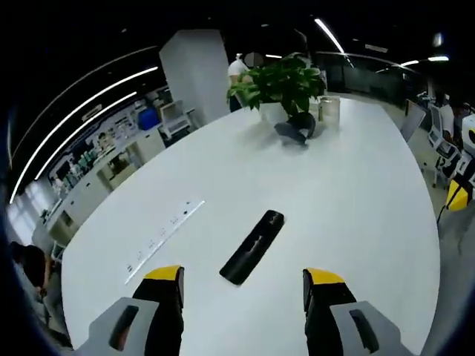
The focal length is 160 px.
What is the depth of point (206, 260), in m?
0.253
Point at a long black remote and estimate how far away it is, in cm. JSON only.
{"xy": [246, 257], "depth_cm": 23.3}
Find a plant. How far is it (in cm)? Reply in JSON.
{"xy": [286, 81], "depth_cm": 42.7}
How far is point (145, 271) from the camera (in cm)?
25.0
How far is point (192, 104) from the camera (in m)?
2.320
